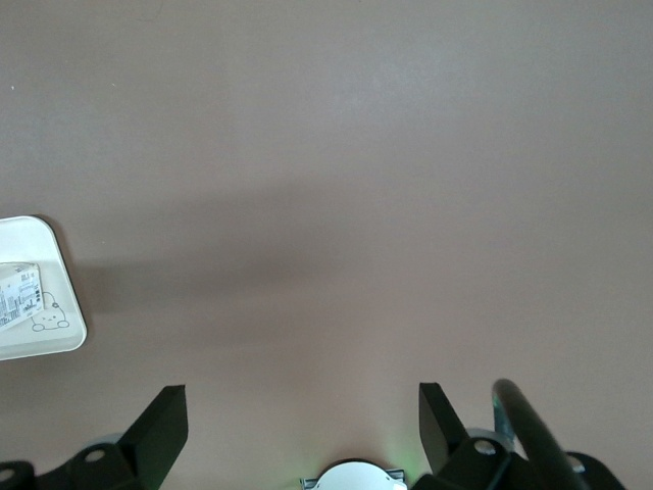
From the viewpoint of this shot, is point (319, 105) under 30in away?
Yes.

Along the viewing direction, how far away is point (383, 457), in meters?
0.696m.

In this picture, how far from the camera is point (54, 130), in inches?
21.3in.

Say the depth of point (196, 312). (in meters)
0.617m.

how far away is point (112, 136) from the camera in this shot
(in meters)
0.544m.

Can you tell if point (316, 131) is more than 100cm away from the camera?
No.

